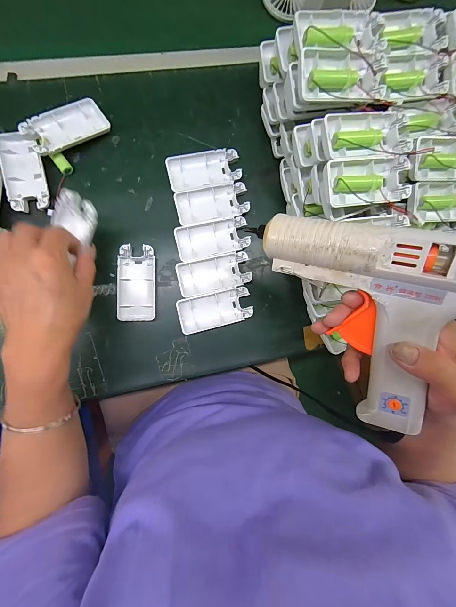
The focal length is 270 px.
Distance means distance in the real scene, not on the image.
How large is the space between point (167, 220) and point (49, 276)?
171 millimetres

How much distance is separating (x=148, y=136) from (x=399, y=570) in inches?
18.62

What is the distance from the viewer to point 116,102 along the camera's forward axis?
0.349 metres

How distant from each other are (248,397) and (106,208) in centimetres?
30.2

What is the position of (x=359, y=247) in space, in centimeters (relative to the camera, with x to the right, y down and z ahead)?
(9.3, -4.0, 18.9)

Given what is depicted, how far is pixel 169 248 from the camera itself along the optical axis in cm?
35.1

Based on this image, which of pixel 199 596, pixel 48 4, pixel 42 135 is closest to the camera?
pixel 199 596

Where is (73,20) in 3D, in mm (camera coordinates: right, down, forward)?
(-223, -407, 387)

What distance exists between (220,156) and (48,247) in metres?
0.241

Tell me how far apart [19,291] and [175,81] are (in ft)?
1.089

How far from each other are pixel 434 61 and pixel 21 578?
2.019 feet

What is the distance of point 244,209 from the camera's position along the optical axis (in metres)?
0.353

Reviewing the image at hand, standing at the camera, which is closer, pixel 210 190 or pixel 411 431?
pixel 411 431

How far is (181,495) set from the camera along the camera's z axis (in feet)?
0.685

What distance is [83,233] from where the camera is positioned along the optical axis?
0.936 feet

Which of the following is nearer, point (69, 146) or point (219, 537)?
point (219, 537)

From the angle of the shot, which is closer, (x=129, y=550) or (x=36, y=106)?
(x=129, y=550)

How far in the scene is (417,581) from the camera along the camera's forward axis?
0.503 ft

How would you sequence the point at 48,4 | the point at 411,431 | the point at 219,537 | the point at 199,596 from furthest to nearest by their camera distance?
the point at 48,4 → the point at 411,431 → the point at 219,537 → the point at 199,596

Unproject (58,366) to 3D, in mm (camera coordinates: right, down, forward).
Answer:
(-146, 55, 231)

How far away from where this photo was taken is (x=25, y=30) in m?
0.371

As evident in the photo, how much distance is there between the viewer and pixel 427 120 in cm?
32.2

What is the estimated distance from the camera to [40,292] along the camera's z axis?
220 mm
